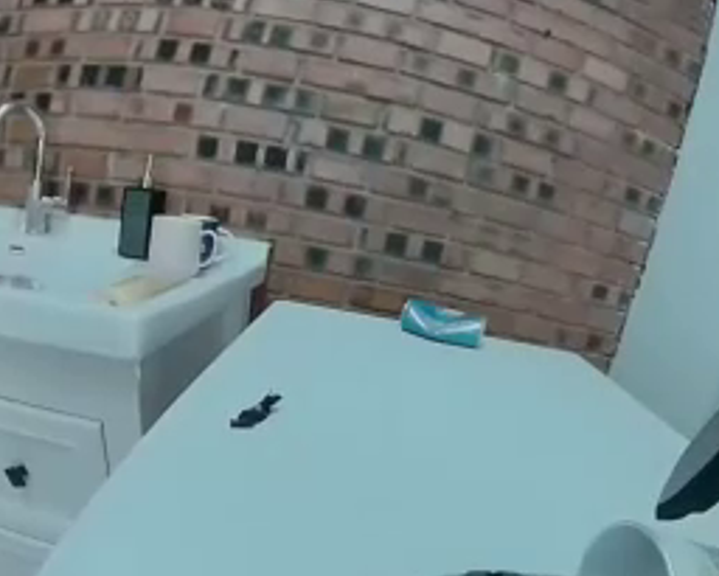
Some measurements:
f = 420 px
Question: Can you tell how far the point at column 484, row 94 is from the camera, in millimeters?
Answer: 827

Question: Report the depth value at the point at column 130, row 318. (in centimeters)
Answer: 43

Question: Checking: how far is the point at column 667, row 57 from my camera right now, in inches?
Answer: 30

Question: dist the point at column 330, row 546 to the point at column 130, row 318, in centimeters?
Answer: 31

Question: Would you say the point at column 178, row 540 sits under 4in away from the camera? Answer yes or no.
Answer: no

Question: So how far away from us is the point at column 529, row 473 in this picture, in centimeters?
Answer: 31

